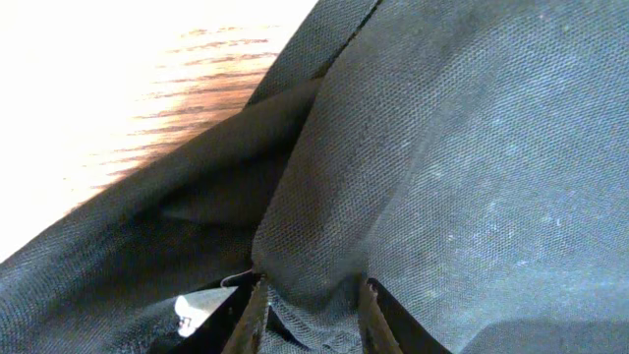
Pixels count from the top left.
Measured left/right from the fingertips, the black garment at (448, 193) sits 3.9 centimetres right.
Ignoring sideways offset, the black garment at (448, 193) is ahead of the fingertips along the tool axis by 1.0 centimetres.
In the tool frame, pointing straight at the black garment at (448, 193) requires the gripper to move up.
